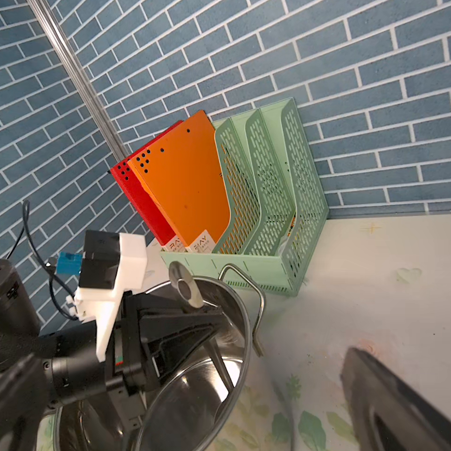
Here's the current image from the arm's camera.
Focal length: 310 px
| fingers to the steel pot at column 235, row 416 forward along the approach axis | 0.116 m |
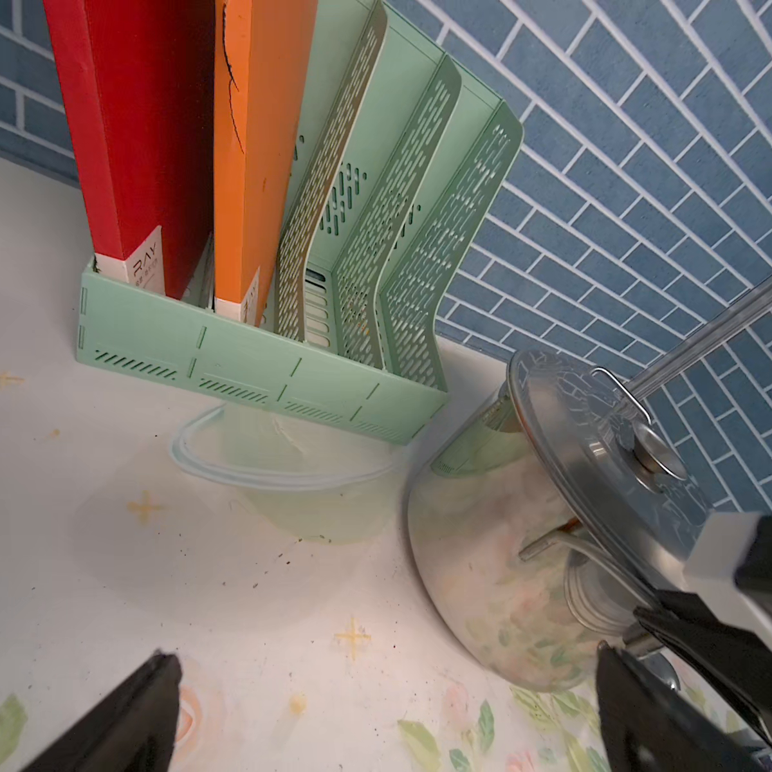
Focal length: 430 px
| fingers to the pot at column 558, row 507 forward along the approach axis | 0.173 m |
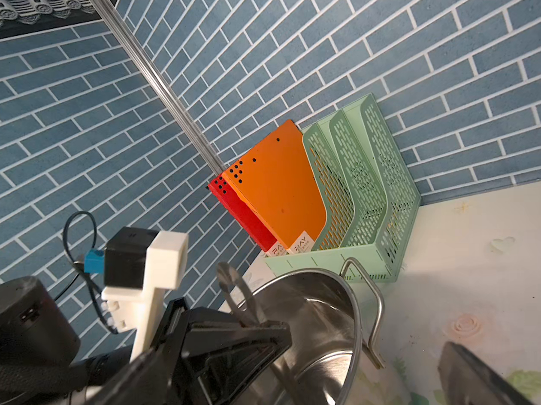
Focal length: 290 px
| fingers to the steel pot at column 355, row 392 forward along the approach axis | 0.098 m |
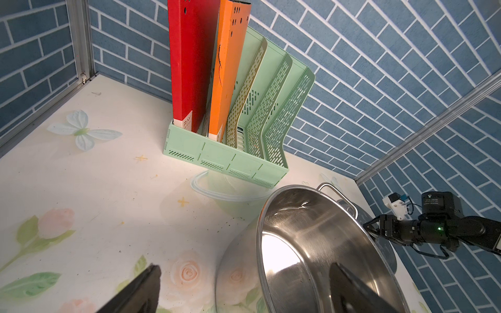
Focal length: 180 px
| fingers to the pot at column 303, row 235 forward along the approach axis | 0.235 m |
